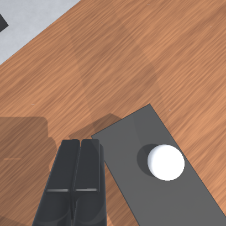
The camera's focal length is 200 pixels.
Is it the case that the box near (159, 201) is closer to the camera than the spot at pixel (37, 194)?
Yes

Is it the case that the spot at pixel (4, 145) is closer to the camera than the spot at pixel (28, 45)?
Yes

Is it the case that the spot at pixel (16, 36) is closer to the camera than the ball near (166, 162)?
No

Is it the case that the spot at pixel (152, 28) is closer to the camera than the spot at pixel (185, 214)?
No

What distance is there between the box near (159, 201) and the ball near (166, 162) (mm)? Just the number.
37

